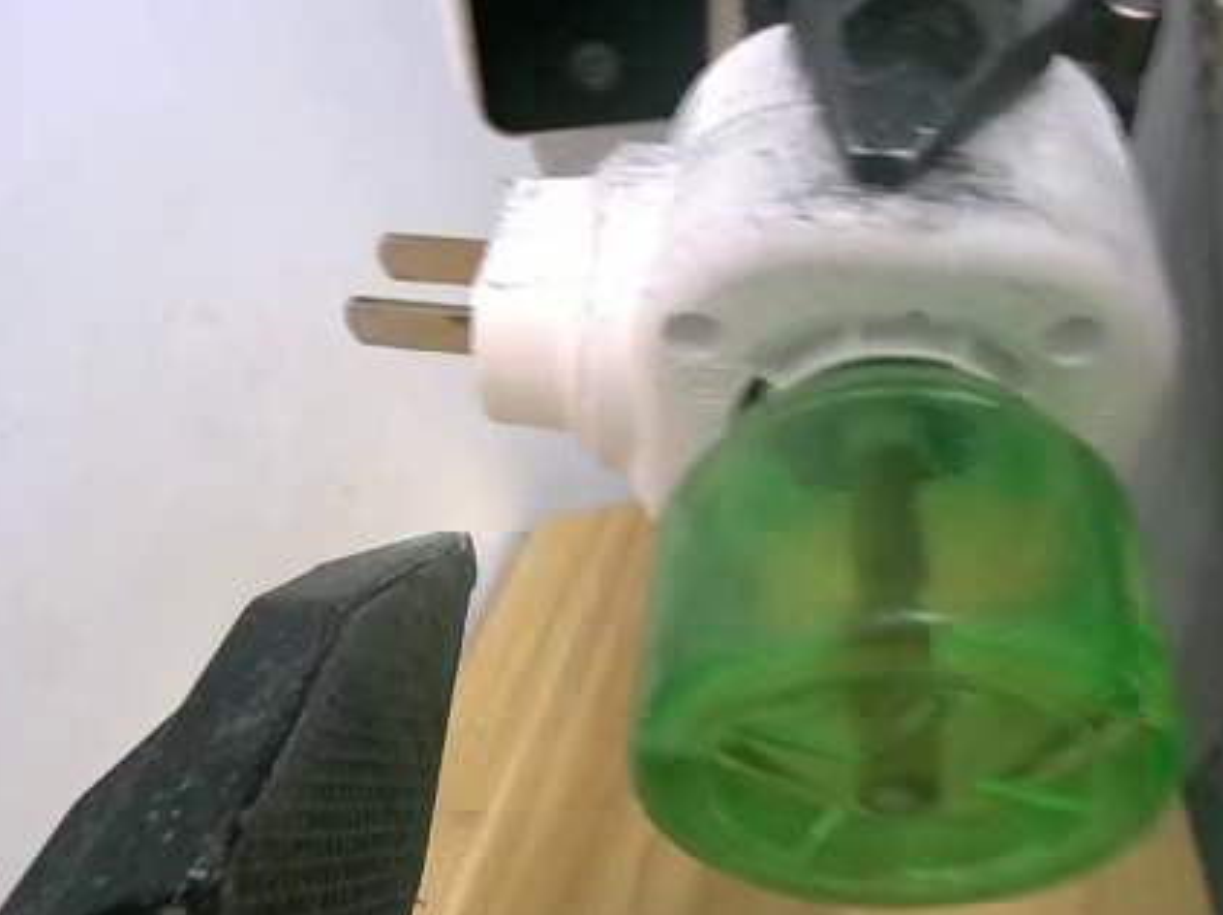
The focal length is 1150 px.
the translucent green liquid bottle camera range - 8.7 cm
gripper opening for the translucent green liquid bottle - 4.1 cm
